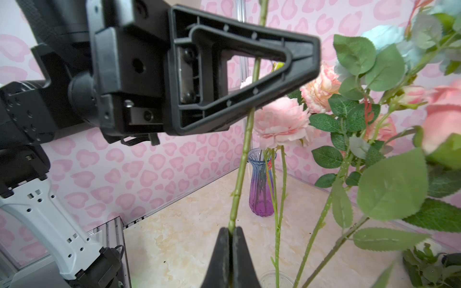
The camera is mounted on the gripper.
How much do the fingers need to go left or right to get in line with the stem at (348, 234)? My estimate is 0.132 metres to the right.
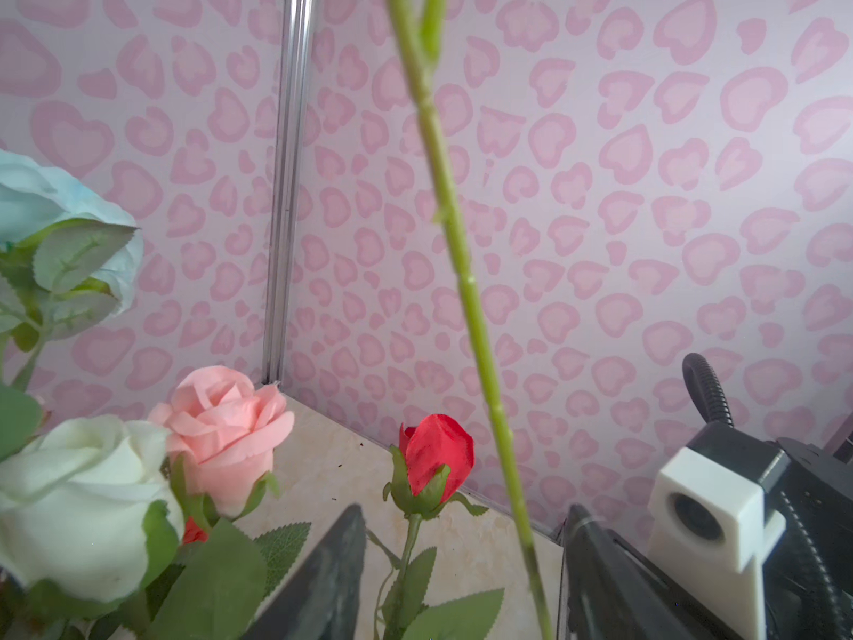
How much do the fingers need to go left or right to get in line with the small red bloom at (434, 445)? My estimate is 0.016 metres to the left.
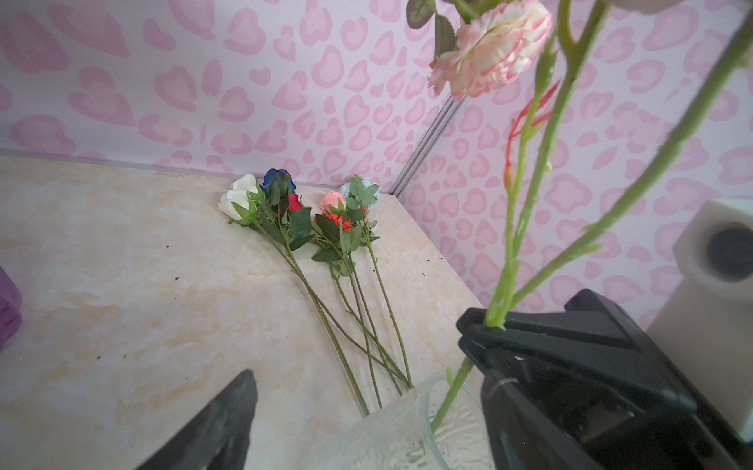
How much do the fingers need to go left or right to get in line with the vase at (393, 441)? My estimate is 0.020 metres to the right.
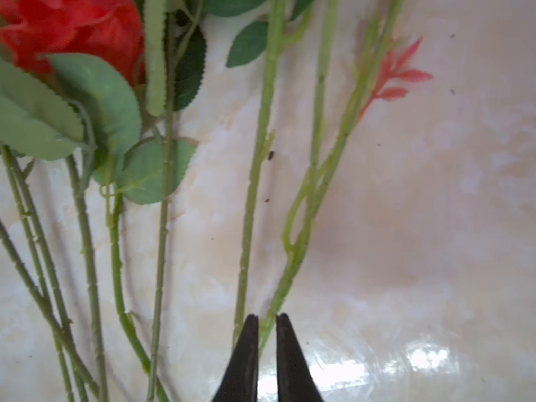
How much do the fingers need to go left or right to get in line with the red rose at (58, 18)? My estimate is 0.088 metres to the left.
